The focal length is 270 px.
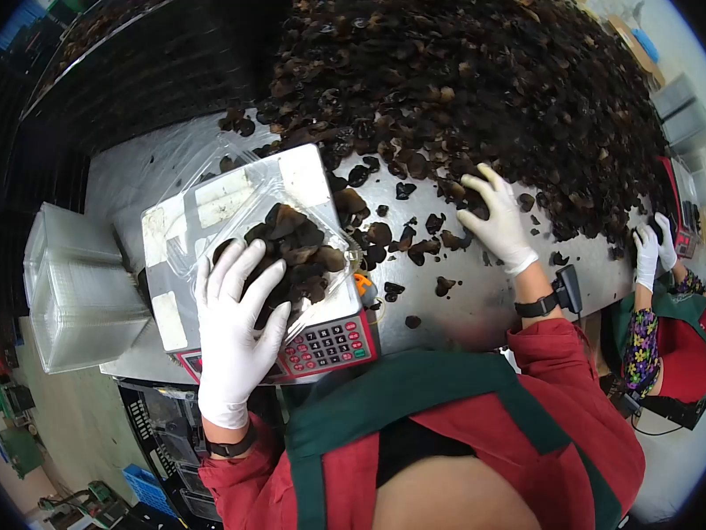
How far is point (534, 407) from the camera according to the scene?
179mm

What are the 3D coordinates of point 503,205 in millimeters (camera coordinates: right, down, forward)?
(222, -86, 349)

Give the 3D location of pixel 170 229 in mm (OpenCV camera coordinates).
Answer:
(-256, -49, 317)

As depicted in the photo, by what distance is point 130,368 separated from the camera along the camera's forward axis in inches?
16.60

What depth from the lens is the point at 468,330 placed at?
416 mm

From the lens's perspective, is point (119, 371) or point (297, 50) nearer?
point (297, 50)

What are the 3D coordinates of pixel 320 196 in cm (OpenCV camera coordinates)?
(-3.9, -8.2, 31.5)

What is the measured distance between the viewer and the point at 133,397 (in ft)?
1.549

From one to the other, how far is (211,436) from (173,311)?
6.98 inches

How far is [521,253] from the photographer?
0.333 m

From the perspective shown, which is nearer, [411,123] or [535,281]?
[535,281]

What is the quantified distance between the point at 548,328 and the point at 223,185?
487mm

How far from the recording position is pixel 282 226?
27.7cm

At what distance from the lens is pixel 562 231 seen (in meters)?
0.399

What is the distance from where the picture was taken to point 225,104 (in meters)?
0.418

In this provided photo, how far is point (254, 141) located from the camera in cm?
43.3

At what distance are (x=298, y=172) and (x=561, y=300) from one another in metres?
0.406

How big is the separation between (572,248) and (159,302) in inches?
28.70

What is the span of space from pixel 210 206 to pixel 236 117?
23.2 cm

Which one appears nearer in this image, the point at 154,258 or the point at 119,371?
the point at 154,258

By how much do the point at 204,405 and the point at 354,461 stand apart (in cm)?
16.6
